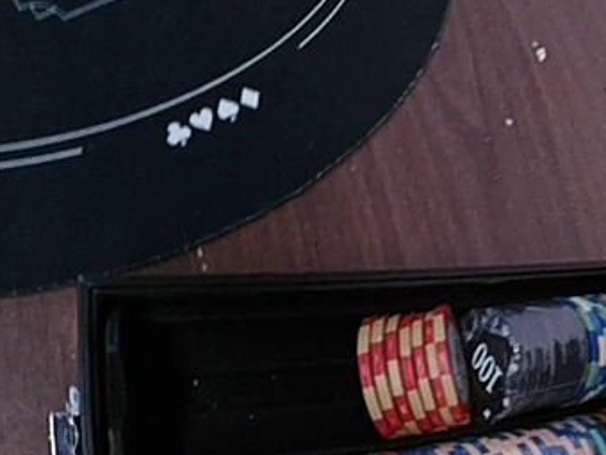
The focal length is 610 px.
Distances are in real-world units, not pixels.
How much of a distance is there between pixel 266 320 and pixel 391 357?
4.0 cm

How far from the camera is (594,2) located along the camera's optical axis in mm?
323

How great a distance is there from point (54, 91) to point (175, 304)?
9.7 centimetres

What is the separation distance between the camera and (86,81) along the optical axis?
0.692ft

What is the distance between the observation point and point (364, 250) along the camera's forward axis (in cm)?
22.4

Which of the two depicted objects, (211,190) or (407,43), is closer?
(211,190)

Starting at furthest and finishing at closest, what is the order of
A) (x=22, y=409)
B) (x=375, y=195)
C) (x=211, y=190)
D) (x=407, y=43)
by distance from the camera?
1. (x=407, y=43)
2. (x=375, y=195)
3. (x=211, y=190)
4. (x=22, y=409)

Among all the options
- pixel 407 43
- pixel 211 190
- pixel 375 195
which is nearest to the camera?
pixel 211 190

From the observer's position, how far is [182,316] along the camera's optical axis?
0.174 meters

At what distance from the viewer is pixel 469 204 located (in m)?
0.244

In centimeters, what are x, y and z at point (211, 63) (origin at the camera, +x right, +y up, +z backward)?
(-3.5, 6.4, -22.8)

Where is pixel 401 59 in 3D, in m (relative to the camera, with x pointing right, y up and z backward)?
(0.044, 0.073, -0.256)

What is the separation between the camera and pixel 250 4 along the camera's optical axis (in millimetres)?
243

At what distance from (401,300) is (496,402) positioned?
0.045m

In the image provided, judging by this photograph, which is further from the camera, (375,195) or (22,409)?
(375,195)

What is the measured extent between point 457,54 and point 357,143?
7.9 cm

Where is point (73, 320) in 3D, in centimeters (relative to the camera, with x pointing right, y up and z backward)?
(-7.4, -3.0, -18.6)

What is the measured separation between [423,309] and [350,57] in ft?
0.369

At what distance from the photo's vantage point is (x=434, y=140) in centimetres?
24.9

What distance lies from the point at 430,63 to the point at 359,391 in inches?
5.87

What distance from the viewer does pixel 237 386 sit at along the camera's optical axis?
189 millimetres

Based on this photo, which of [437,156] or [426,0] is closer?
[437,156]

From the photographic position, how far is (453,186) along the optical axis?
0.804ft
